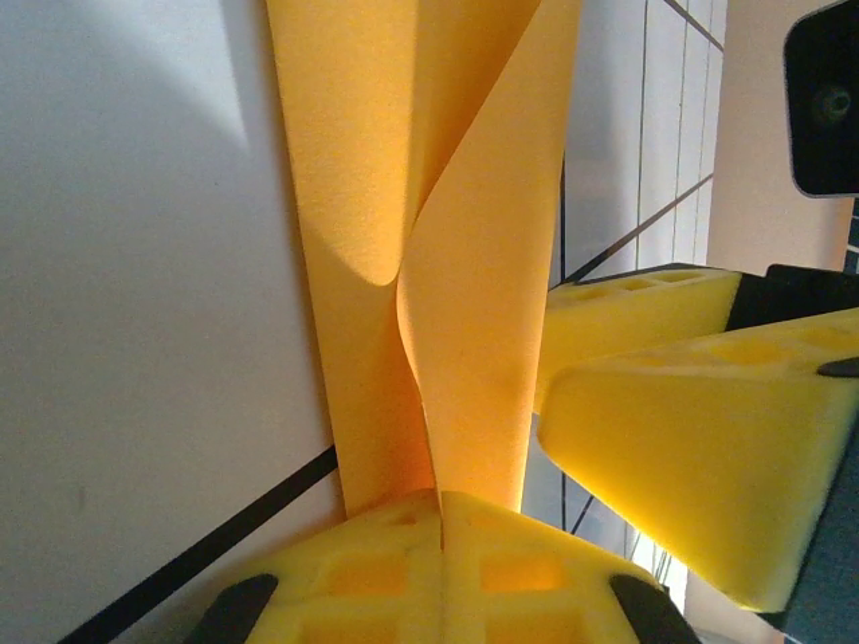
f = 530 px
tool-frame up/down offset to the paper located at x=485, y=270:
up by 4.0 cm
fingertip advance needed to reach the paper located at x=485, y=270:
1.7 cm
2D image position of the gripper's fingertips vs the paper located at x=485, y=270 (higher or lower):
lower
